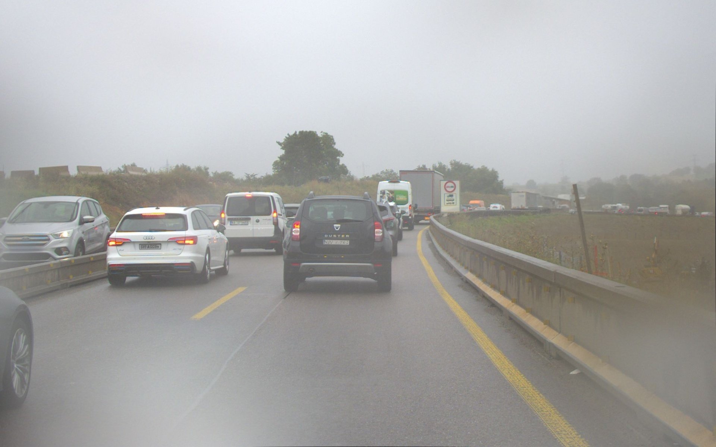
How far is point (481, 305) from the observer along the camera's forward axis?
14301 mm

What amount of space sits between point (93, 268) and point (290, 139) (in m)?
5.80

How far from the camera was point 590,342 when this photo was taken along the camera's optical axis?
1101cm

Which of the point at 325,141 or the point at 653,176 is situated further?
the point at 325,141

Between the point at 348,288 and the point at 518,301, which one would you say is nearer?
the point at 518,301

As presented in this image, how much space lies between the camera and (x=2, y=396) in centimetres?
890

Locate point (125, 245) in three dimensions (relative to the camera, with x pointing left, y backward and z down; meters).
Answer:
(3.97, -22.02, 0.45)

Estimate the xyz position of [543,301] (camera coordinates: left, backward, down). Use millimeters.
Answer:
(-2090, -14235, 918)

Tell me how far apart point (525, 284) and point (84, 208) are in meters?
9.99

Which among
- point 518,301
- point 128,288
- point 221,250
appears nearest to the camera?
point 518,301

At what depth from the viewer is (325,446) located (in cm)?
790

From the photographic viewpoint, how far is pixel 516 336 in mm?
14288

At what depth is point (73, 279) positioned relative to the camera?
2207 cm

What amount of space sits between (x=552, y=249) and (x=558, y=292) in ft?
5.62

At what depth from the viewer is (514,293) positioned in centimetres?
1697

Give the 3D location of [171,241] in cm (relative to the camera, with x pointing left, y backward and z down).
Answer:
(319, -2209, 39)

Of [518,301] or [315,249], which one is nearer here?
[518,301]

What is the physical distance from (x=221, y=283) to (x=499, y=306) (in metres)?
9.22

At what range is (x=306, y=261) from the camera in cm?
2043

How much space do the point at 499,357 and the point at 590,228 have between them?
1752mm

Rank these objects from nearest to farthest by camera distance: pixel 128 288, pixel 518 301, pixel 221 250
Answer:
pixel 518 301
pixel 128 288
pixel 221 250

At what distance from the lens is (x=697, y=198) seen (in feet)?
45.7

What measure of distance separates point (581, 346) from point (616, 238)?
3375 mm
